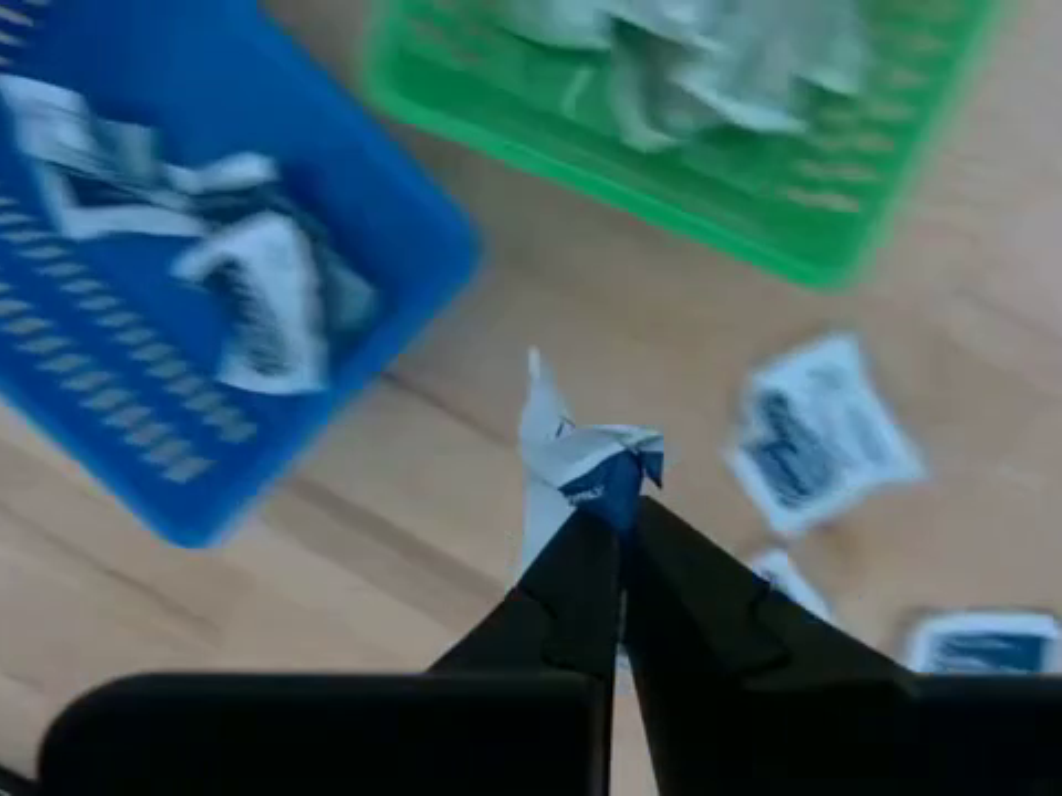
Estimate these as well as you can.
[request] Pushed sideways the long way to the frame's border, which border does the small white blue-printed packet seen at (821, 449) hit, right or left?
a. right
b. left
[reply] b. left
[request] Would the thin white packet seen at (253, 264) be on the left or right hand side of a person facing the camera head-on?
a. right
b. left
[reply] a. right
[request] Moving sideways at a steady speed, the small white blue-printed packet seen at (821, 449) would exit the picture quickest by heading which way, right or left?
a. right
b. left
[reply] a. right
[request] Suppose the image is cut down the middle and the two halves trade places. Would the thin white packet seen at (253, 264) then sit in the right-hand half?
a. no
b. yes
[reply] b. yes
